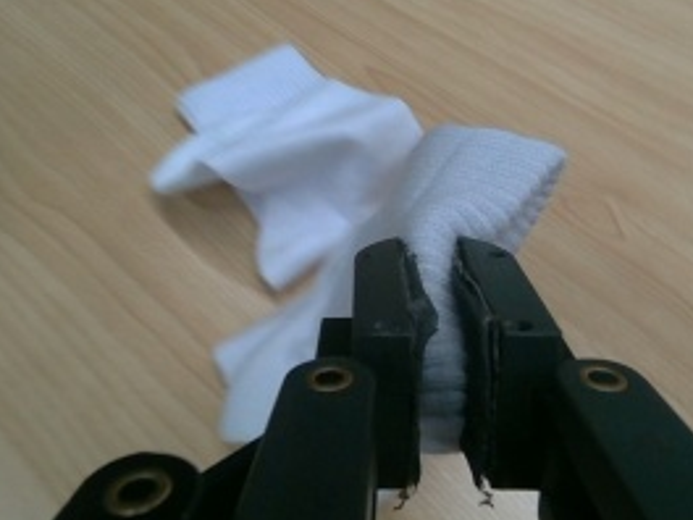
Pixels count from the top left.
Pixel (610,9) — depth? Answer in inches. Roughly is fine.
12 inches
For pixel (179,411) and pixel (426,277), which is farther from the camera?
Pixel (179,411)
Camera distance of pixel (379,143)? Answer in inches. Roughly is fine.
10 inches
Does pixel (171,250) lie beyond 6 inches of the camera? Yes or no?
Yes
